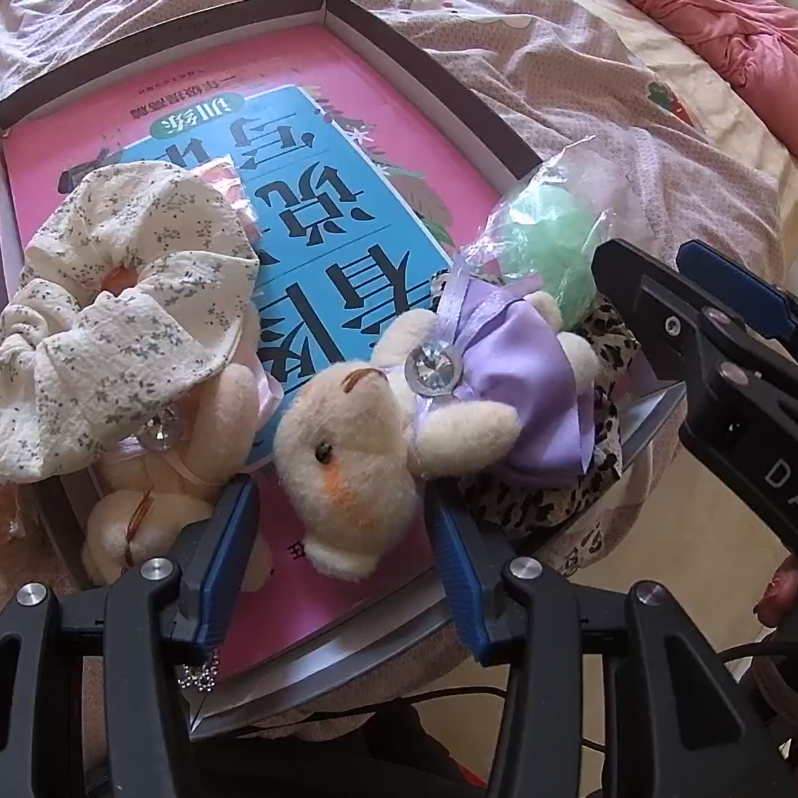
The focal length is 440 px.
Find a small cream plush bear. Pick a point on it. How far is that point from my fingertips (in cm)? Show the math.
Where the fingertips would meet: pixel (344, 486), depth ≈ 13.1 cm
Small cream plush bear: pixel (351, 466), depth ≈ 10.8 cm
Ahead = object depth - fingertip depth = 10.8 - 13.1 = -2.3 cm
Right of the fingertips ≈ 0.2 cm
Down from the fingertips ≈ -1.1 cm
Total distance = √(ahead² + right² + down²) = √((-2.3)² + 0.2² + (-1.1)²) = 2.6 cm
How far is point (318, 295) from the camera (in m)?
0.17
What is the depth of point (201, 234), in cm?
12.9
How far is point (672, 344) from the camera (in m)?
0.10
